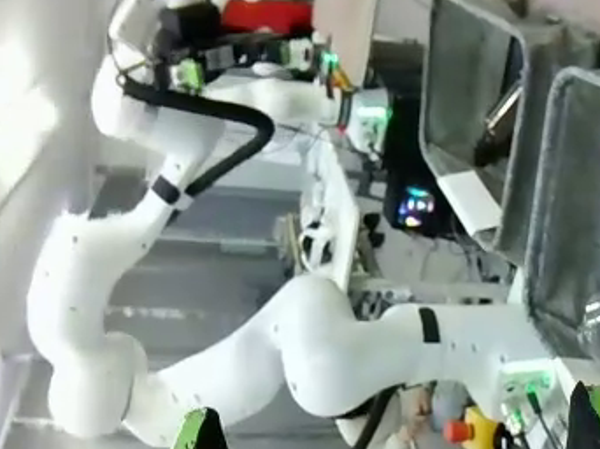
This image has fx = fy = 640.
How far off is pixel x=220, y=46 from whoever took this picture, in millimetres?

The camera is 643 millimetres from pixel x=220, y=46.

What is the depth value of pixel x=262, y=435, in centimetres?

It's roughly 376.8 centimetres from the lens.

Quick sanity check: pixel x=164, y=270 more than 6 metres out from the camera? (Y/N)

N

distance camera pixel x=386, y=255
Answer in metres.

Looks like 2.826 metres.

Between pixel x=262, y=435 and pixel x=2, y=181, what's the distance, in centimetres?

About 222.3 centimetres apart.

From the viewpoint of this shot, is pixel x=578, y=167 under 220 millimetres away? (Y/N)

N

